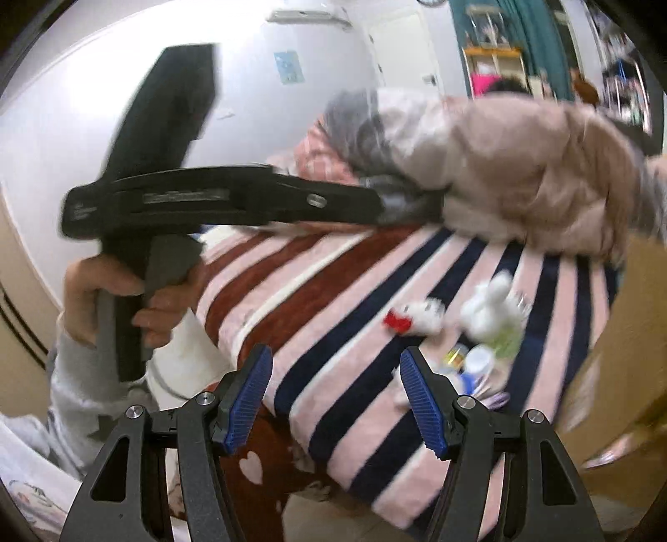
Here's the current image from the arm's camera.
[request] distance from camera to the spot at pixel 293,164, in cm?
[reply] 65.6 cm
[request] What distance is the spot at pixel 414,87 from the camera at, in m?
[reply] 2.396 m
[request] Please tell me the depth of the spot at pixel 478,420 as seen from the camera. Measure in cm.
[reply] 6.4 cm
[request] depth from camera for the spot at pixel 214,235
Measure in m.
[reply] 0.692 m
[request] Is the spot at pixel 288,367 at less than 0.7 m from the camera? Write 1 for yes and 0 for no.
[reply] 1
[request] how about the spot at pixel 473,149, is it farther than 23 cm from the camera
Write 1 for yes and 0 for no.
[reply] 1
